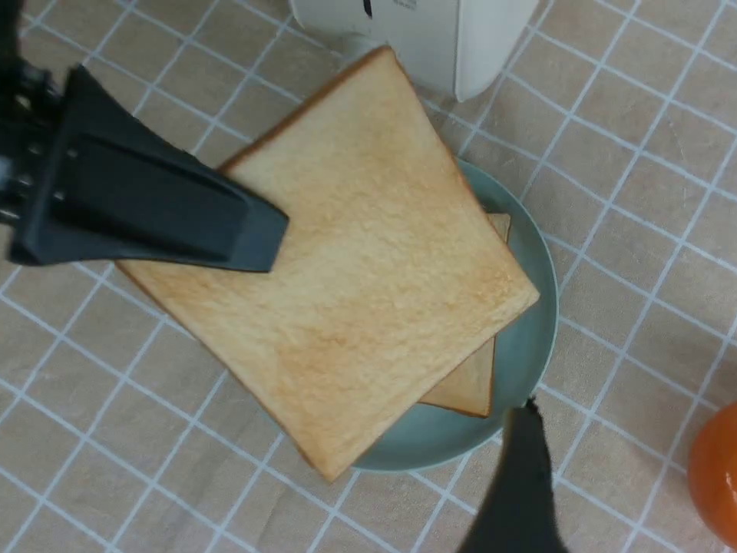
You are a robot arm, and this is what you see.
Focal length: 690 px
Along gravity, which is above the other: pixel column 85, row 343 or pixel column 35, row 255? pixel column 35, row 255
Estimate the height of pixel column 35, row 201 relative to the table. 23.0 cm
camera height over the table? 40.0 cm
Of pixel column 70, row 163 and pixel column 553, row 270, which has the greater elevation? pixel column 70, row 163
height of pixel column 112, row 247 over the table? 21.3 cm
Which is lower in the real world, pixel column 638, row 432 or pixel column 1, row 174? pixel column 638, row 432
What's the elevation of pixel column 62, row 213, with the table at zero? 22.0 cm
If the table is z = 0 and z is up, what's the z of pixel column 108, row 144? 22.5 cm
